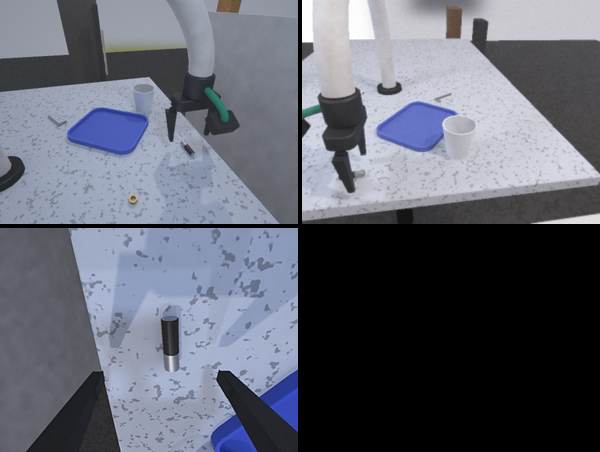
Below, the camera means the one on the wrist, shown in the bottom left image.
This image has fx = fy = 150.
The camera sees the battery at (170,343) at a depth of 12 cm.
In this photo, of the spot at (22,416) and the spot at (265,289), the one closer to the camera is the spot at (265,289).
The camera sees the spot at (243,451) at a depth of 22 cm.
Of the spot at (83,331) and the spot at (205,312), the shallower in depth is the spot at (205,312).
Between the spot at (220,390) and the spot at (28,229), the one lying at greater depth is the spot at (28,229).
